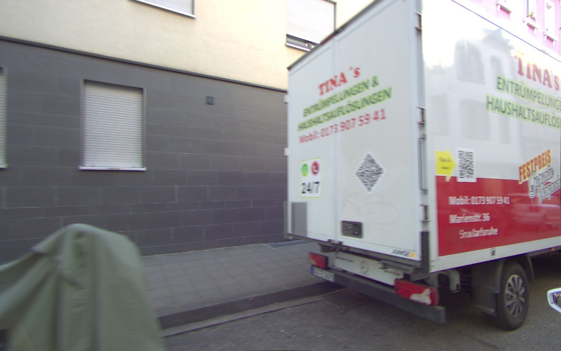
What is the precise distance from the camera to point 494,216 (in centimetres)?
278

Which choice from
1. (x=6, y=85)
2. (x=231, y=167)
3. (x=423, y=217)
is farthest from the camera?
(x=231, y=167)

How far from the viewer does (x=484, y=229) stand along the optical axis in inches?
105

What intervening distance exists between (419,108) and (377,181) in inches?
27.2

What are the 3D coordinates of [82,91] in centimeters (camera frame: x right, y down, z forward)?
(-328, -134, 471)

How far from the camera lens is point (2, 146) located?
4.14 m

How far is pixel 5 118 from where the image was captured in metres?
4.17

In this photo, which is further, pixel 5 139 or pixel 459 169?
pixel 5 139

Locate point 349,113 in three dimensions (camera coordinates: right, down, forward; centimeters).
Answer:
(68, -63, 295)

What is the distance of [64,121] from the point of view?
177 inches

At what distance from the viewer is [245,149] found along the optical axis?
239 inches

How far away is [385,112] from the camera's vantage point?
2558mm

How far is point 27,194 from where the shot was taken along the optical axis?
4.28 meters

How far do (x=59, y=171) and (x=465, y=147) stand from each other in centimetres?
546

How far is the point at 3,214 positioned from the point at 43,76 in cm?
203

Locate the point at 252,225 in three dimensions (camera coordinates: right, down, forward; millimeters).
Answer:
(-660, 1000, 6223)

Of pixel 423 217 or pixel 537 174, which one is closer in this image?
pixel 423 217

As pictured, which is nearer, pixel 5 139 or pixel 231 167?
pixel 5 139

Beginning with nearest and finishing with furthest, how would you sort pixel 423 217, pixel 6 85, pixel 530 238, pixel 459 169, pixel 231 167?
pixel 423 217 < pixel 459 169 < pixel 530 238 < pixel 6 85 < pixel 231 167

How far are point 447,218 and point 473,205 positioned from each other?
428mm

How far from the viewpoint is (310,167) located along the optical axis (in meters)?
3.58

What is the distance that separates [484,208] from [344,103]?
1643 millimetres

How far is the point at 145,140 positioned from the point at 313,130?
10.6 feet
